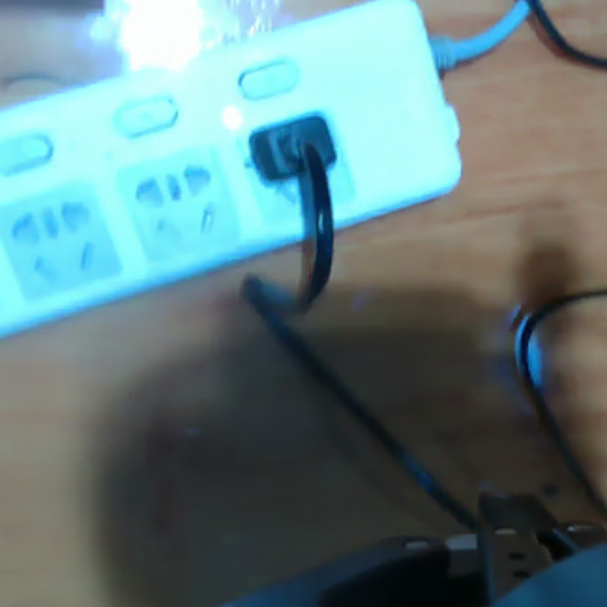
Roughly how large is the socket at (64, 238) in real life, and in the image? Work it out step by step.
Physical size ≈ 3.3 cm
Edge pixels: (7, 258), (105, 225)
Size in the image = sqrt((105 - 7)^2 + (258 - 225)^2) = 103 px
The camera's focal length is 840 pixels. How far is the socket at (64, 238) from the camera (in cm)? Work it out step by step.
Distance from the camera = focal length * physical size / size in the image = 840 * 3.3 / 103 = 26.9 cm
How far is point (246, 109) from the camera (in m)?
0.28
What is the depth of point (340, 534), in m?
0.35
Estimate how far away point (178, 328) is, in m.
0.33
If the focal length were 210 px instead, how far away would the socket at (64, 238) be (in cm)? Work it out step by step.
Distance from the camera = focal length * physical size / size in the image = 210 * 3.3 / 103 = 6.7 cm
